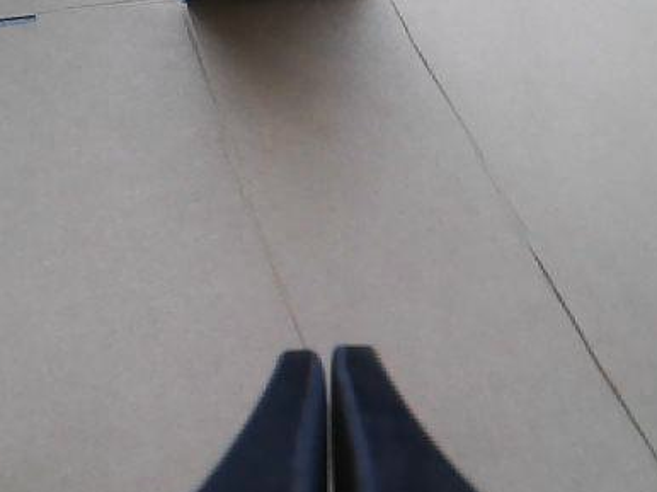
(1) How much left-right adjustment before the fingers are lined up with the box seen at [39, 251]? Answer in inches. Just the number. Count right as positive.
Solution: -4.3
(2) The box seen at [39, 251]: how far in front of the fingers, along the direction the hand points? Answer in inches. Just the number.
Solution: 7.7
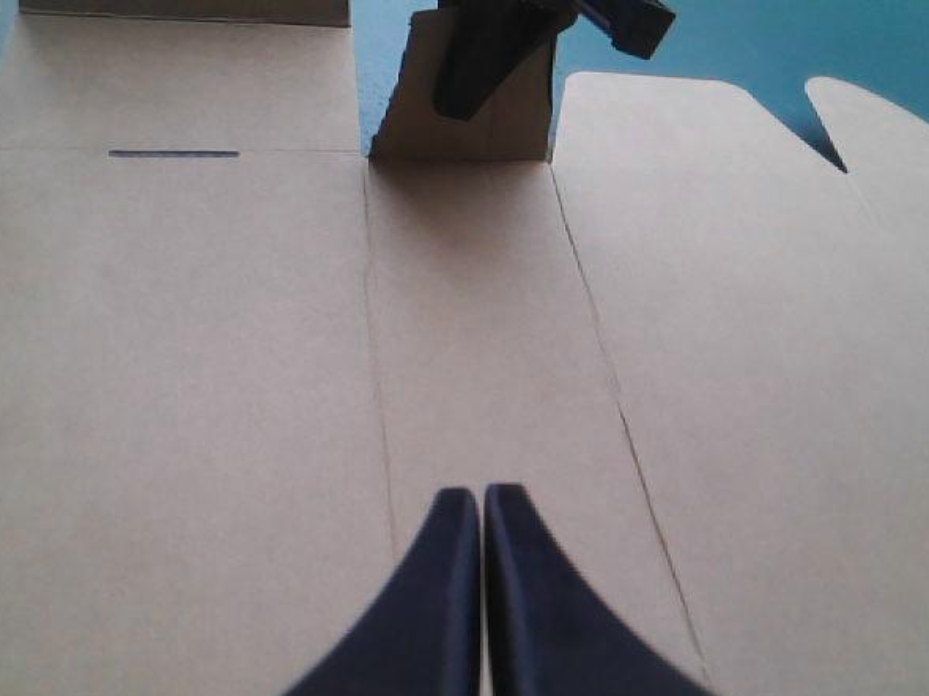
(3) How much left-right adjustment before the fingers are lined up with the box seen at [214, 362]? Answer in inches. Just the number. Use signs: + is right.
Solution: -4.4
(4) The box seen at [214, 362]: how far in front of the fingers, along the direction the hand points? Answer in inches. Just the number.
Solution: 8.3
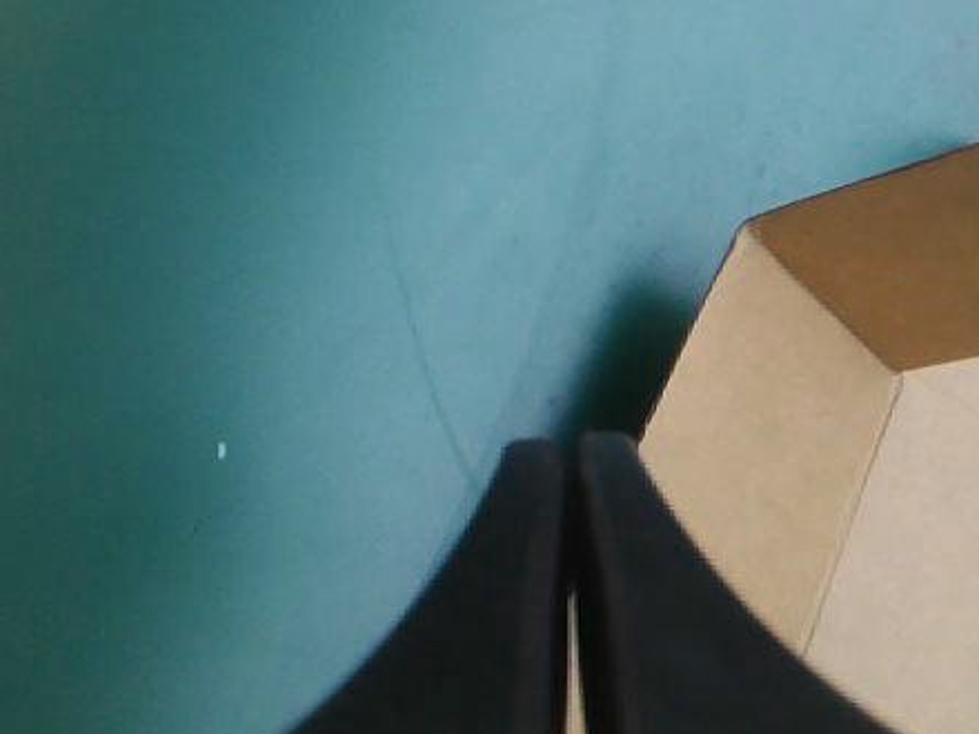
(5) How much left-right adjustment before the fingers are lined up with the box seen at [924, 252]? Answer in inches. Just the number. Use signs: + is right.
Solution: +4.2
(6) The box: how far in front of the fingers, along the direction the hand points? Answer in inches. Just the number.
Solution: 7.7
